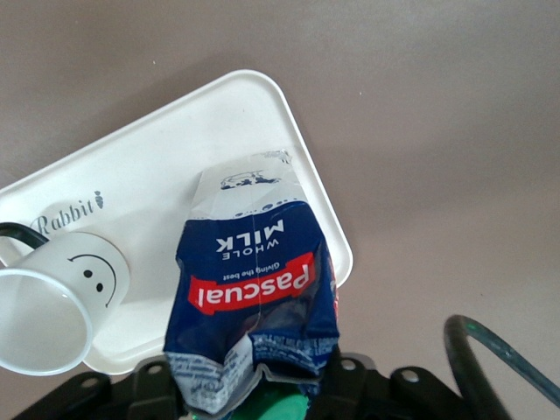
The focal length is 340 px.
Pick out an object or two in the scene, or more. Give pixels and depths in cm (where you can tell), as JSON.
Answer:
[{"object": "milk", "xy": [255, 298], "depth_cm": 11.8}, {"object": "cup", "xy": [52, 298]}]

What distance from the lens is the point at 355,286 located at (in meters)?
0.346

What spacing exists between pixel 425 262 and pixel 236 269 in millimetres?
265

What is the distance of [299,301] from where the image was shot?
115mm

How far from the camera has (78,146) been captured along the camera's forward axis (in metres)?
0.298

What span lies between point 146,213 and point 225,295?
220 millimetres

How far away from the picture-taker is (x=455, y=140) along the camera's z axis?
0.301m

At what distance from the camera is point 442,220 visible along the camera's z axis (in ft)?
1.066

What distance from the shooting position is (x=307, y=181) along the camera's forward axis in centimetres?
30.6

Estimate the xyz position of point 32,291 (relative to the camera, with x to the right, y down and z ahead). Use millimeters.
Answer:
(-226, 73, 304)

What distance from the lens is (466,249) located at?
13.19 inches

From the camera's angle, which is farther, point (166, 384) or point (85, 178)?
point (85, 178)

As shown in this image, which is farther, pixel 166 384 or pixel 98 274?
pixel 98 274

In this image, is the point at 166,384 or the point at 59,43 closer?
the point at 166,384

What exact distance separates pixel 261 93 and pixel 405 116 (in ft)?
0.416

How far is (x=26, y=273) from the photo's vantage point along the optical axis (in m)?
0.241

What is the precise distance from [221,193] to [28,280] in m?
0.236

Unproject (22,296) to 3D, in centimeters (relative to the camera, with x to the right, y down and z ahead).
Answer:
(-22.7, 7.4, 29.3)
